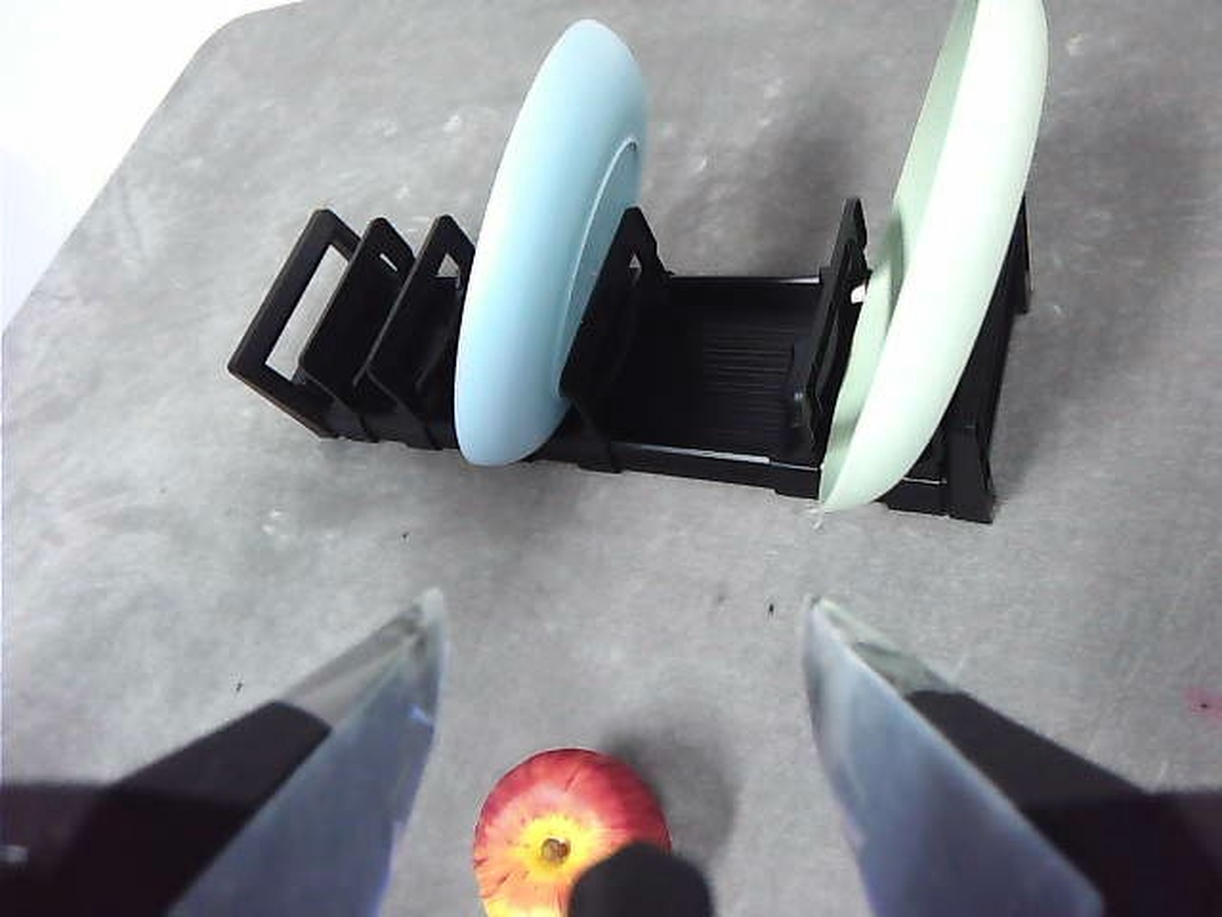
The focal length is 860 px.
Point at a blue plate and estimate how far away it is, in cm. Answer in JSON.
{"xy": [545, 287], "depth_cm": 31.5}
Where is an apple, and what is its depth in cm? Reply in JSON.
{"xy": [556, 831], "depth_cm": 31.2}
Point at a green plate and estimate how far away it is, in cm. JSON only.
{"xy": [946, 251], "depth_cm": 22.9}
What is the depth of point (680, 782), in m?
0.36
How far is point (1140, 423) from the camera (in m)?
0.35
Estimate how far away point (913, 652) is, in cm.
34.6
